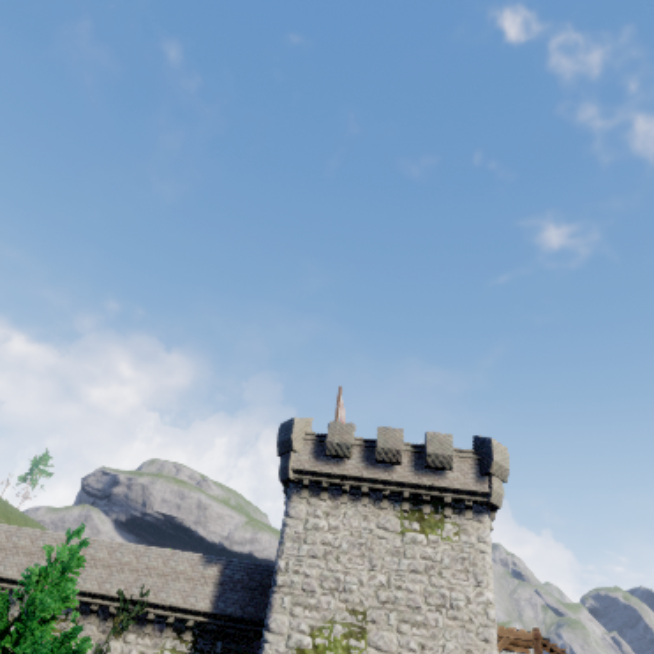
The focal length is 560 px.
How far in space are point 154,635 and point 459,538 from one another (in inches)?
609

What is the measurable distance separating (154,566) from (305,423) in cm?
1062

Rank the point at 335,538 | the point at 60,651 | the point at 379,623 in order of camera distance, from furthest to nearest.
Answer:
the point at 335,538
the point at 379,623
the point at 60,651

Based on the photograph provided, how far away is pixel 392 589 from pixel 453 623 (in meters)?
2.83

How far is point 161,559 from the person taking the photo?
97.9ft

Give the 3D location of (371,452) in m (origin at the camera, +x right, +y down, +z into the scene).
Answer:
(2.18, 6.36, 29.95)

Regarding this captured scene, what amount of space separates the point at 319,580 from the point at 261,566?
4169 millimetres

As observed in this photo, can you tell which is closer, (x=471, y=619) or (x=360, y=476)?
(x=471, y=619)

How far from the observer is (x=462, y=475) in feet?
95.4

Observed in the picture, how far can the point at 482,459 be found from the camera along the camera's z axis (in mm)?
29445

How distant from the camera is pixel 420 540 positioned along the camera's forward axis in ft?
90.8

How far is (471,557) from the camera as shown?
1069 inches

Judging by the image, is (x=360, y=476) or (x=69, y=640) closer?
(x=69, y=640)

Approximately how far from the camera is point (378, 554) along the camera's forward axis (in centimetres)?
2734

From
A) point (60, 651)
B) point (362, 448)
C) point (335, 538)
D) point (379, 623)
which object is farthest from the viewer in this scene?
point (362, 448)

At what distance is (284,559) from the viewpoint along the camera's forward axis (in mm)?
27281

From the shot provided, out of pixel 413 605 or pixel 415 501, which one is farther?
pixel 415 501

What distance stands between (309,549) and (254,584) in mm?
3915

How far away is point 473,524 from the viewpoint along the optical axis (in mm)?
28081

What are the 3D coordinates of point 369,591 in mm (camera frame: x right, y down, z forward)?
(1796, 11737, 26385)

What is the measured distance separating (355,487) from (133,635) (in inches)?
510

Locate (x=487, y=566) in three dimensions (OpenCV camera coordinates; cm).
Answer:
(719, 1077, 2695)

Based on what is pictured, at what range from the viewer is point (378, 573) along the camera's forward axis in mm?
26820
